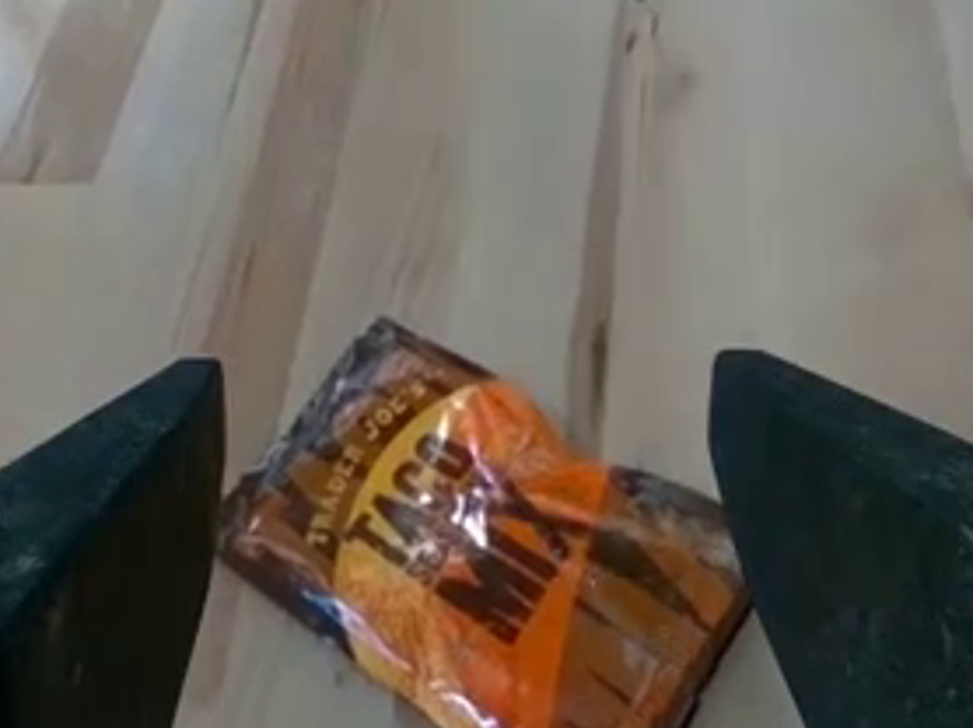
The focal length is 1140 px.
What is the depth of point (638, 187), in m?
0.326
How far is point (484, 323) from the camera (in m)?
0.313
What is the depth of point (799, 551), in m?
0.088
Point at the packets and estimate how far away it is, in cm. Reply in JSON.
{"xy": [502, 568], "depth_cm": 25.3}
